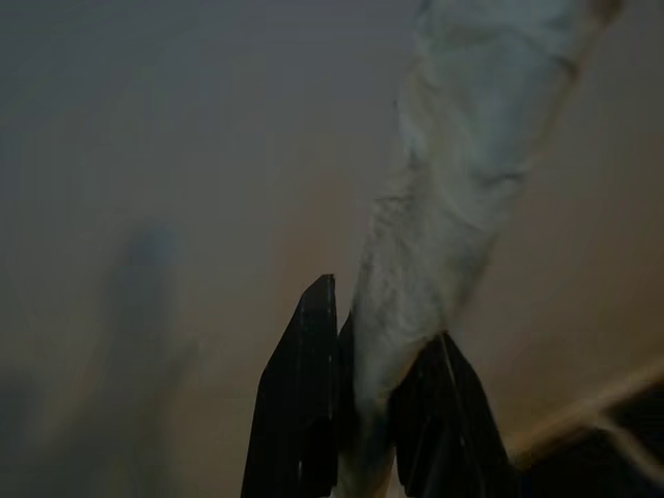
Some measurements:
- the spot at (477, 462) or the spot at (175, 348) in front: The spot at (477, 462)
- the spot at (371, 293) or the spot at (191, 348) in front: The spot at (371, 293)
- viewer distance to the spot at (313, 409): 2.6 in
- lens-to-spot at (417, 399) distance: 2.8 in
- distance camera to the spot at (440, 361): 2.9 in
